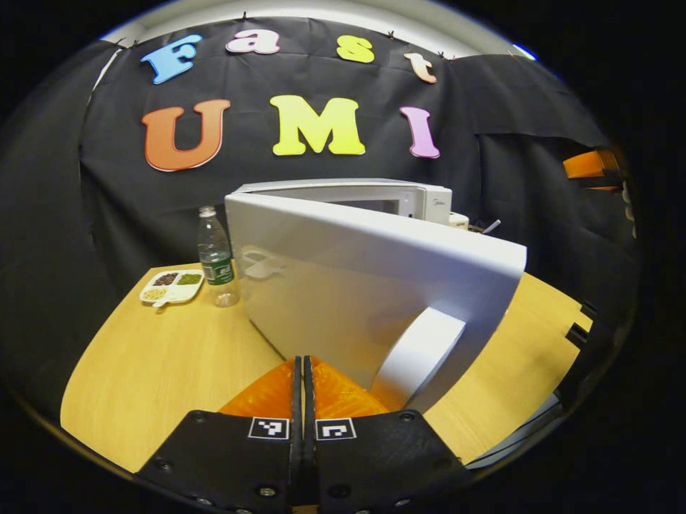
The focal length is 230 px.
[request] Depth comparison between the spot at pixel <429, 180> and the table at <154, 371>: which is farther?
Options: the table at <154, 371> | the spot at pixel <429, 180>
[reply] the spot at pixel <429, 180>
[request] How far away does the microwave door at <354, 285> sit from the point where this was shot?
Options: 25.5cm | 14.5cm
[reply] 14.5cm
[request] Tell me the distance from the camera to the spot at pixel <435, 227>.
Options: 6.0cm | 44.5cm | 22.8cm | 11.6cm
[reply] 11.6cm
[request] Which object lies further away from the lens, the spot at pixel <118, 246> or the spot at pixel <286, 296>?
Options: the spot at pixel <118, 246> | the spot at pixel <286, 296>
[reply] the spot at pixel <118, 246>
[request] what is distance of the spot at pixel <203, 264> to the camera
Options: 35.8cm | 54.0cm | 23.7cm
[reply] 35.8cm
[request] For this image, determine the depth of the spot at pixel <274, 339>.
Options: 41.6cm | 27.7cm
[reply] 27.7cm
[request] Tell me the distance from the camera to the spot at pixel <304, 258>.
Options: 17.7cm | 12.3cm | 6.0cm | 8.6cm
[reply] 17.7cm
